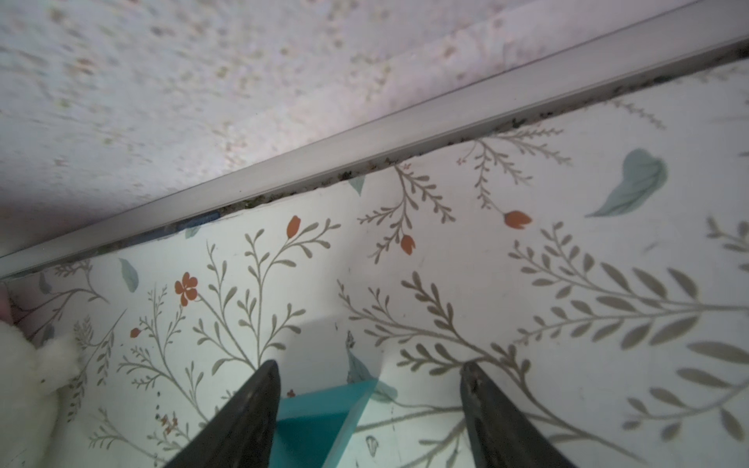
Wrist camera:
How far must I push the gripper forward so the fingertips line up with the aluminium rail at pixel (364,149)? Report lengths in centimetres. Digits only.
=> 8.2
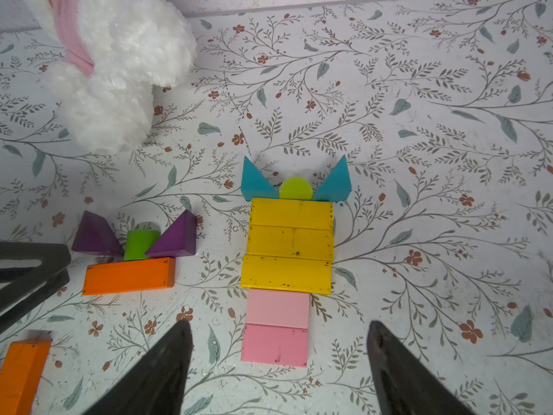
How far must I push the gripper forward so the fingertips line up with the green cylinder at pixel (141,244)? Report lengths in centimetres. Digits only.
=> 14.2
